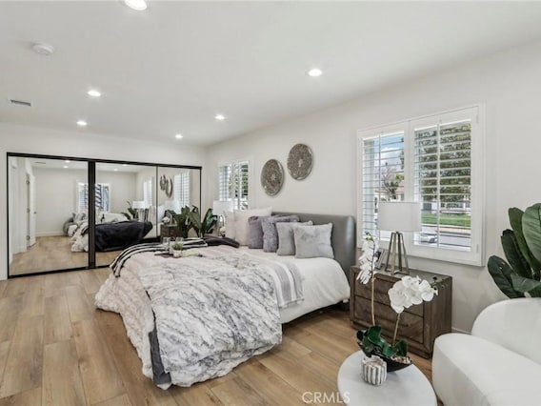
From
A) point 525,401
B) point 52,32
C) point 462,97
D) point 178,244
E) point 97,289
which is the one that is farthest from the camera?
point 97,289

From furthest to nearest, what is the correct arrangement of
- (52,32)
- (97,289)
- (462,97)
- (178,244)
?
(97,289), (178,244), (462,97), (52,32)

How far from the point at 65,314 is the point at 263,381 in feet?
8.43

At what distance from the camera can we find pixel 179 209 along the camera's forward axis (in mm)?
6226

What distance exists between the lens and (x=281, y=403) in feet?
6.15

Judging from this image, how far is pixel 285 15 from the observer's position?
1938 millimetres

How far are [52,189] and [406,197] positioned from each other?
5.63 metres

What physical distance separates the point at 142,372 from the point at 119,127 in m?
4.01

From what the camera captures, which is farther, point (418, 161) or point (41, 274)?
point (41, 274)

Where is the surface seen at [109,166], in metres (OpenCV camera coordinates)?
(-3.06, -0.69, 5.52)

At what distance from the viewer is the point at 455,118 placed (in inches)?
103

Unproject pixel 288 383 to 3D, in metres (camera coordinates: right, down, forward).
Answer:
(0.13, 1.31, 2.09)

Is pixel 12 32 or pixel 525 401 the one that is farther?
pixel 12 32

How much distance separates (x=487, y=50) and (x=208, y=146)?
5333 mm

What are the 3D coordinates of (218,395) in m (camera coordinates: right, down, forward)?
(-0.35, 1.31, 1.98)

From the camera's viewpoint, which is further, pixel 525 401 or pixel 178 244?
pixel 178 244

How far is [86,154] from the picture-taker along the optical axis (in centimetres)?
530

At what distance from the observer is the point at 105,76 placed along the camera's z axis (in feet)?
9.50

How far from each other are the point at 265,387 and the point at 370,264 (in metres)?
1.22

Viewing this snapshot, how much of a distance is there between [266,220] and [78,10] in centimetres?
281

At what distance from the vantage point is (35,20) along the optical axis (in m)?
2.01

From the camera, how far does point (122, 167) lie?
18.6ft

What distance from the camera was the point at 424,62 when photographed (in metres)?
2.58
